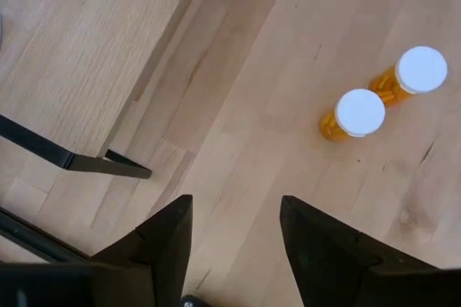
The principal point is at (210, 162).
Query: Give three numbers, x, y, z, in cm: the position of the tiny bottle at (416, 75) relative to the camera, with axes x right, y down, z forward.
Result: 19.4, -8.2, 26.8
